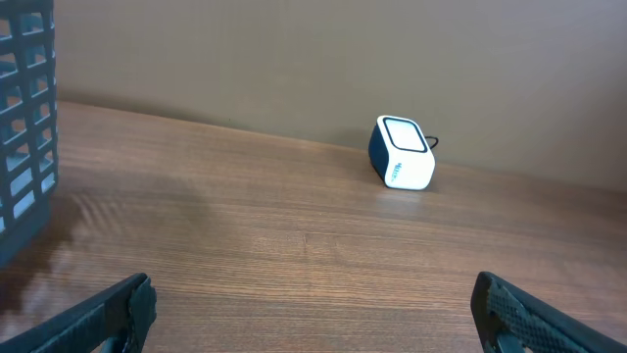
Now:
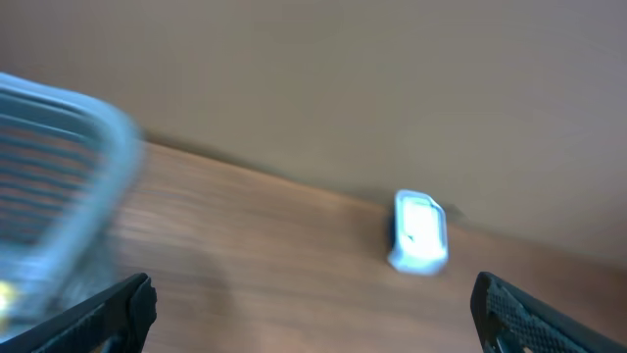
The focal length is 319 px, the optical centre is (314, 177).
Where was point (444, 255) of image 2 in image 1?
[432, 161]
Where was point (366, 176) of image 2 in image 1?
[337, 116]
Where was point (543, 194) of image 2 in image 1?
[505, 107]
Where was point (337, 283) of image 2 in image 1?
[330, 197]
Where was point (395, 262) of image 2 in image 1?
[387, 177]
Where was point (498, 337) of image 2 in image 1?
on the gripper
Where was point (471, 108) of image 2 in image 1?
[418, 15]
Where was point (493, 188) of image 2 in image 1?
[459, 109]
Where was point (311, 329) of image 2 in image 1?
[310, 231]
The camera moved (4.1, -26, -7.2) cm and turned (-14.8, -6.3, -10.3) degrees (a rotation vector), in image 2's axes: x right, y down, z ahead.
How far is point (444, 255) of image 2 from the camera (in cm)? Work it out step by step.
In image 1: (432, 161)
Lens distortion: small
With the camera's turn undone = (432, 161) rotated by (14.8, 6.3, 10.3) degrees = (488, 100)
Disparity in y = 100 - 255 = -155 px
Pixels from centre = 100 - 177 = -77 px
Depth = (focal length * move down - pixels from centre * move ahead) / disparity = (319 * (-26) - (-77) * (-7.2)) / (-155) = (-8294 - 554.4) / (-155) = -8848.4 / (-155) = 57.1 cm
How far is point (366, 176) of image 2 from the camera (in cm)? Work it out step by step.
In image 1: (337, 116)
Lens distortion: small
With the camera's turn undone = (337, 116) rotated by (14.8, 6.3, 10.3) degrees = (396, 32)
Disparity in y = 32 - 176 = -144 px
Pixels from centre = 32 - 177 = -145 px
Depth = (focal length * move down - pixels from centre * move ahead) / disparity = (319 * (-26) - (-145) * (-7.2)) / (-144) = (-8294 - 1044) / (-144) = -9338 / (-144) = 64.8 cm
